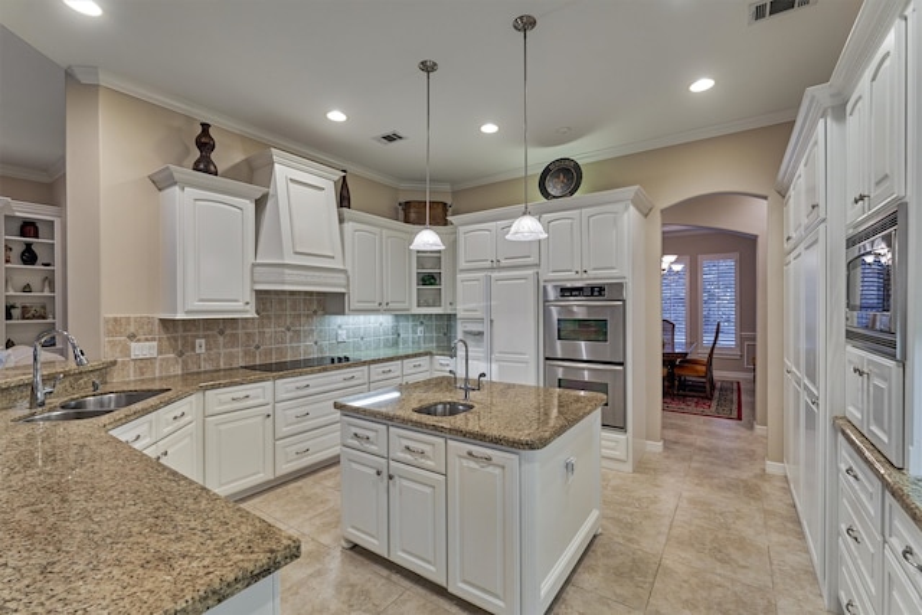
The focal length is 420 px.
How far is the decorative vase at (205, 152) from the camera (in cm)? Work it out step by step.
Endpoints: (208, 123), (203, 173)
Real span: about 37.5 cm
Span in the image = sqrt((208 - 203)^2 + (173 - 123)^2) = 50 px
Depth = focal length * real span / span in the image = 420 * 37.5 / 50 = 315.0 cm
